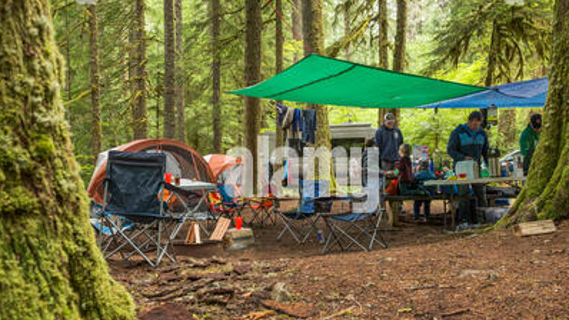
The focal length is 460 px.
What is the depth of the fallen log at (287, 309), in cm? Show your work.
Edges: (260, 304), (314, 308)
Actual size: about 30.3 cm
Size in the image = sqrt((314 - 260)^2 + (308 - 304)^2) = 54 px
Distance from the camera = focal length * actual size / size in the image = 460 * 30.3 / 54 = 258.1 cm
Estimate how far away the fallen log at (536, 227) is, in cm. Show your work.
Edges: (516, 230), (556, 226)
Actual size: about 32.3 cm
Size in the image = sqrt((556 - 516)^2 + (230 - 226)^2) = 40 px
Distance from the camera = focal length * actual size / size in the image = 460 * 32.3 / 40 = 371.4 cm
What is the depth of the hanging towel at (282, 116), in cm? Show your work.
Edges: (278, 103), (280, 125)
Actual size: about 33.4 cm
Size in the image = sqrt((280 - 278)^2 + (125 - 103)^2) = 22 px
Distance from the camera = focal length * actual size / size in the image = 460 * 33.4 / 22 = 698.4 cm
